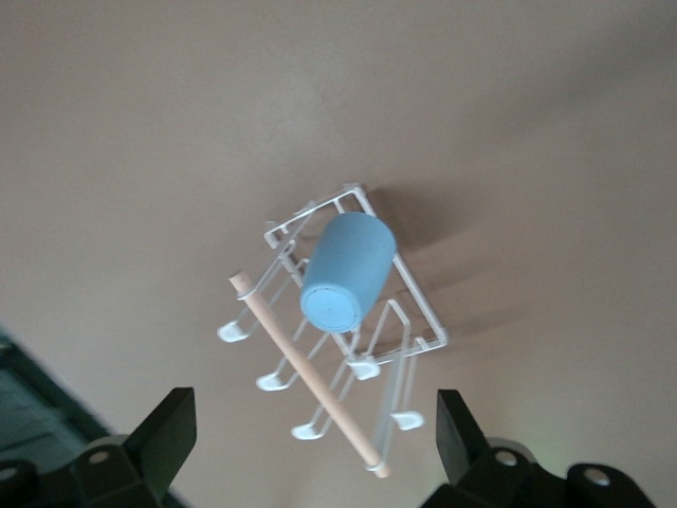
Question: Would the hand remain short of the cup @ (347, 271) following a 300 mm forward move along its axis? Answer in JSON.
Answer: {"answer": false}

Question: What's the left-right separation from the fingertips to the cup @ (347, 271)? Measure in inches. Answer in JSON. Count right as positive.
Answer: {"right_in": 0.6}

